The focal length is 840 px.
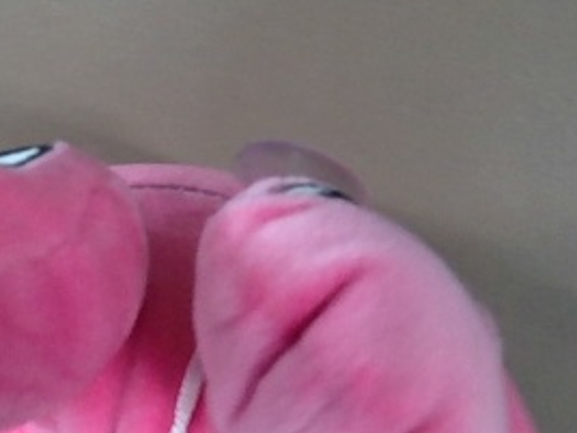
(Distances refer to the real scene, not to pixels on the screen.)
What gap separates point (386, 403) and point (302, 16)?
0.528ft

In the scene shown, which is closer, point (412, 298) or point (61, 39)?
point (412, 298)

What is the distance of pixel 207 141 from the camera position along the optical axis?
0.842ft

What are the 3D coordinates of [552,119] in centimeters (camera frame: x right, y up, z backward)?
(8.0, 2.9, -26.0)

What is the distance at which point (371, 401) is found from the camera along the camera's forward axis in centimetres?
11.6

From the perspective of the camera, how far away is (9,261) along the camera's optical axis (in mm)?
118

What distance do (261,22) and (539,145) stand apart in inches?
3.64

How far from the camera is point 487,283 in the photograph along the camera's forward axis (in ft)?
0.88

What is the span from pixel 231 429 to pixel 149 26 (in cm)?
16.0

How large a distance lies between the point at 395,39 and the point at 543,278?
88 mm

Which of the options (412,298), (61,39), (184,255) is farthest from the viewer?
(61,39)

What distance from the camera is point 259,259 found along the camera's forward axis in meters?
0.12

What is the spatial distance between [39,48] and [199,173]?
0.08m

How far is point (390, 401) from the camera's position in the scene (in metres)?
0.12

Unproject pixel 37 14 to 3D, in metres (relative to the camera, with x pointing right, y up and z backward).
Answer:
(-0.075, 0.061, -0.248)

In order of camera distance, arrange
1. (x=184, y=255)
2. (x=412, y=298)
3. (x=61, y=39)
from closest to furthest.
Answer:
(x=412, y=298) < (x=184, y=255) < (x=61, y=39)

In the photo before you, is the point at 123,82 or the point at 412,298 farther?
the point at 123,82

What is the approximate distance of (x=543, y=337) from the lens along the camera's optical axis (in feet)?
0.89

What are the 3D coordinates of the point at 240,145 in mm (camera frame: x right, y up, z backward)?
(-15, 22, -257)

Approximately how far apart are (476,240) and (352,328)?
156 millimetres

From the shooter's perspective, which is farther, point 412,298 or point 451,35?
point 451,35

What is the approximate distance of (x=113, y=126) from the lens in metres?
0.26

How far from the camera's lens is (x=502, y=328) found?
271 millimetres
